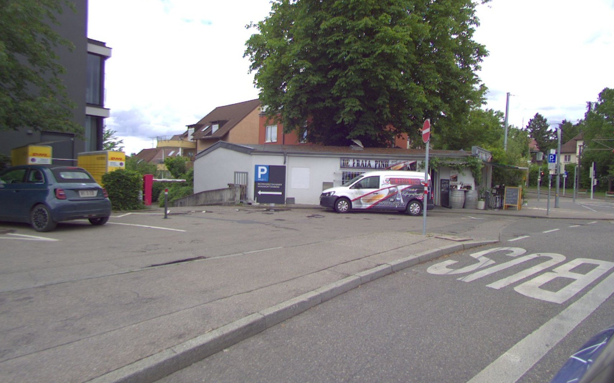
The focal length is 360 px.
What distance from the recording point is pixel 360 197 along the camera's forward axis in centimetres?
1478

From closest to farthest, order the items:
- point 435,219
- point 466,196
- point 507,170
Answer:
point 435,219 → point 466,196 → point 507,170

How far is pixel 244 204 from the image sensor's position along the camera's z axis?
16.7 metres

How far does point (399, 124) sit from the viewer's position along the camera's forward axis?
2189 cm

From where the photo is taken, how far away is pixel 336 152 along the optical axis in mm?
17353

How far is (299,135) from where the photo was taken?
2618 cm

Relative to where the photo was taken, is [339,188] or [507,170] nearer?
[339,188]

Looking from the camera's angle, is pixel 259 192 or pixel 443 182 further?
pixel 443 182

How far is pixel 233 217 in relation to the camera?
11947 mm

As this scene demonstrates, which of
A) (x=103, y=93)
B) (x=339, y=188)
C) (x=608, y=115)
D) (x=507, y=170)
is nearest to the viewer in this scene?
(x=339, y=188)

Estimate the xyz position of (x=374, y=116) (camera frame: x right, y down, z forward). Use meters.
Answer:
(3.70, -3.96, 19.74)

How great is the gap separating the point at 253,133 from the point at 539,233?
33.1m

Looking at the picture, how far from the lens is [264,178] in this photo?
17.2 meters

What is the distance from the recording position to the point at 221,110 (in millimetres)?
46168

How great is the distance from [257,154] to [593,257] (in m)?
13.0

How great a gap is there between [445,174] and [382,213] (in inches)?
242

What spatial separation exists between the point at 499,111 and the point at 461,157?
172 ft

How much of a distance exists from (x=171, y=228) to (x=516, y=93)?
2901 centimetres

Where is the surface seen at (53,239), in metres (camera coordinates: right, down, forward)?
(-5.15, 0.94, 7.14)

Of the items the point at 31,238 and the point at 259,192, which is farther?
the point at 259,192

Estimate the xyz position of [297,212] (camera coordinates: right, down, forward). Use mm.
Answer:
(-376, 779, 14322)

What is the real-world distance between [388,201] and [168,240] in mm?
9684

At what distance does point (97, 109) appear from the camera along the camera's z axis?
20.3 metres
